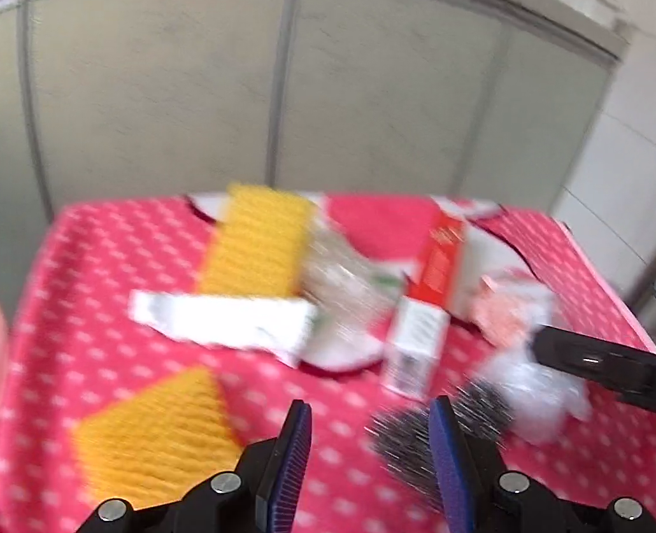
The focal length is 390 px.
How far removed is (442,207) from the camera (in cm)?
34.2

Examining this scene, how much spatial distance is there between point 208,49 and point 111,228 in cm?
35.2

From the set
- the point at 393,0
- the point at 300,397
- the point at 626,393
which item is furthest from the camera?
the point at 393,0

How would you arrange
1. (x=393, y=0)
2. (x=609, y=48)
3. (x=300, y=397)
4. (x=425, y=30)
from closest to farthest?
(x=300, y=397) < (x=393, y=0) < (x=425, y=30) < (x=609, y=48)

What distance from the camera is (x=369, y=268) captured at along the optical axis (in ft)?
0.757

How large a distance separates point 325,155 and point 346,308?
0.488 meters

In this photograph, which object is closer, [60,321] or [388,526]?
[388,526]

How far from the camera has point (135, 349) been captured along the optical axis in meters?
0.206

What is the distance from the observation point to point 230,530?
2.51 inches

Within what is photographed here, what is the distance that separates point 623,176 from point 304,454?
97.7 cm

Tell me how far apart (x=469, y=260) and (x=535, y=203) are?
30.18 inches

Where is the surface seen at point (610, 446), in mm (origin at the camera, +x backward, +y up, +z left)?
(-181, -111, -178)

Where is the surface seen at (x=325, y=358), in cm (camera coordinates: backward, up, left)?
(-22.2, -5.3, 0.2)

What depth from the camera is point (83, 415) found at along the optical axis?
0.551 ft

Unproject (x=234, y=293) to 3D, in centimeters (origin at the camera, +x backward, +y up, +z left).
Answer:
(-22.4, -1.5, 5.5)

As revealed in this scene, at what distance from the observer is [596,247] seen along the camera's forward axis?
32.71 inches

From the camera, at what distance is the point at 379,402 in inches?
8.03

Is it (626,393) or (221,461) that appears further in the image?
(221,461)

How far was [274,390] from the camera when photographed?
0.202 meters

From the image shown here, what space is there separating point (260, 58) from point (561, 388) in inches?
21.92

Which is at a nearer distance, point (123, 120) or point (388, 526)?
point (388, 526)

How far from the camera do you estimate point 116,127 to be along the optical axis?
505 millimetres

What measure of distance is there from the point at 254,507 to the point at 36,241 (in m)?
0.707
